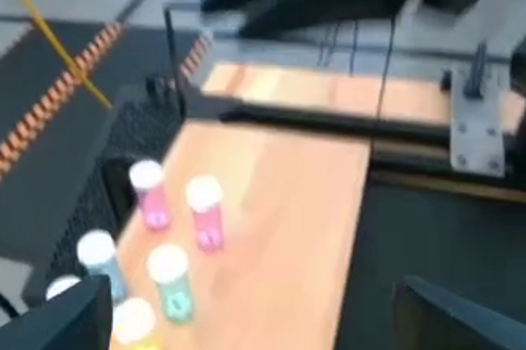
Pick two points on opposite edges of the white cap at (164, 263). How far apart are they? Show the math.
Physical span ≈ 2.6 cm
Endpoints: (150, 271), (184, 254)
Span in the image = √((184 - 150)² + (271 - 254)²) = 38 px
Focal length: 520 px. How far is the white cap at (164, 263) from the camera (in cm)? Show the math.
Distance = focal length × physical span / span in the image = 520 × 2.6 / 38 = 35.6 cm
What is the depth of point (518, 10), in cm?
242.5
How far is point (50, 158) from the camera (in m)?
1.960
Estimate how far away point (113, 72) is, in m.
2.343
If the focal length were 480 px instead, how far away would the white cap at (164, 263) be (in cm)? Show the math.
Distance = focal length × physical span / span in the image = 480 × 2.6 / 38 = 32.8 cm
